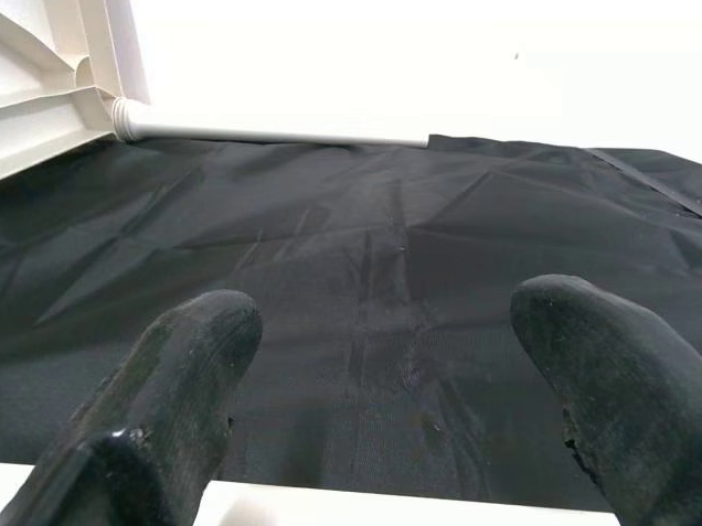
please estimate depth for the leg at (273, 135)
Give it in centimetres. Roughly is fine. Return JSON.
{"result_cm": 52}
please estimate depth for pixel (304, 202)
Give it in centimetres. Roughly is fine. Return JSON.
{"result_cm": 35}
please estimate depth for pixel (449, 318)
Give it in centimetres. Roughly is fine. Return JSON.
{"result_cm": 22}
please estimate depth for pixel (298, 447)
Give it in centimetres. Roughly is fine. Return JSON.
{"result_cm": 15}
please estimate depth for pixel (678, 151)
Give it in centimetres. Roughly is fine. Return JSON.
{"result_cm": 53}
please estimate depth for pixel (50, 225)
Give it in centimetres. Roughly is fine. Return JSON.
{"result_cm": 30}
